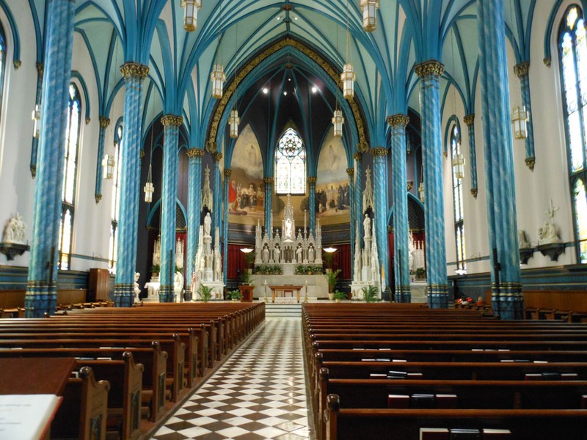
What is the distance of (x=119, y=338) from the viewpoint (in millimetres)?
5969

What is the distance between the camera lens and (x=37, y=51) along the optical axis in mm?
17656

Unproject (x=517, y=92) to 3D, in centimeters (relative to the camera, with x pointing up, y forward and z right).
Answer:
(546, 1897, 956)

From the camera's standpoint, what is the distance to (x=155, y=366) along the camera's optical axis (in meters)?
5.04

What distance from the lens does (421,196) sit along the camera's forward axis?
3209cm

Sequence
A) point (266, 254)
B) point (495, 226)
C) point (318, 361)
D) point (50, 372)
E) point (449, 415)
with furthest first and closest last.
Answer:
point (266, 254) → point (495, 226) → point (318, 361) → point (449, 415) → point (50, 372)

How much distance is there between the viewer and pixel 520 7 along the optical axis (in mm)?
17641

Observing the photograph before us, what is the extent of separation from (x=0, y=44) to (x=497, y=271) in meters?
17.9

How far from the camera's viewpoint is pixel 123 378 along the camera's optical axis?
4.39 meters

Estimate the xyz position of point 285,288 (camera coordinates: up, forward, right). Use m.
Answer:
(-4.14, 26.84, -0.46)

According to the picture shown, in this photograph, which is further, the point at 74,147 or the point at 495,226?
the point at 74,147

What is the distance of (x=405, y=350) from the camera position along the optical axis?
15.8 ft

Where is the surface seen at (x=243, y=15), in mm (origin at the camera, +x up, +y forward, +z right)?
(12137, 26328, -2931)

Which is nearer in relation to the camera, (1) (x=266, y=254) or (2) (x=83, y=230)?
(2) (x=83, y=230)

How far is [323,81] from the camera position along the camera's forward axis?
105 feet

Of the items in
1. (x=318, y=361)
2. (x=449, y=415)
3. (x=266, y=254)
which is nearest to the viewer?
(x=449, y=415)

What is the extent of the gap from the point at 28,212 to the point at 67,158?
15.5 feet

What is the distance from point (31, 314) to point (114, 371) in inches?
304

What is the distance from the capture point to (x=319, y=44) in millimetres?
30297

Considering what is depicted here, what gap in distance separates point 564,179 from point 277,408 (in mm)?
14163

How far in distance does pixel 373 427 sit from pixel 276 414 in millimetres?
3436

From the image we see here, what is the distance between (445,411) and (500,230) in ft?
29.5
